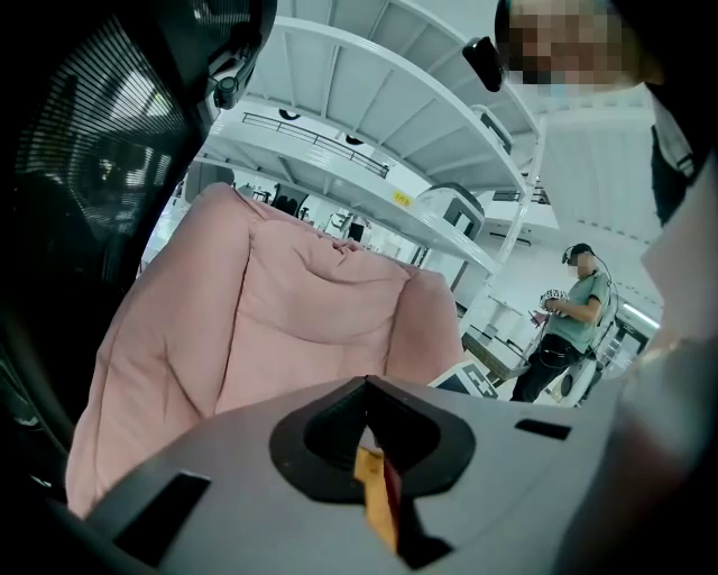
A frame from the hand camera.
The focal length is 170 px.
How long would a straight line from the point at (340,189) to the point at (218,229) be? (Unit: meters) approximately 0.590 m
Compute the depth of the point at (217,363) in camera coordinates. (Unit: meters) approximately 0.219 m
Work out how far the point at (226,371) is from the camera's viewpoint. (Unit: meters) approximately 0.241 m
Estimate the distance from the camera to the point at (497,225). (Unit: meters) approximately 3.411 m
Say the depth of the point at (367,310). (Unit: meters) approximately 0.371 m
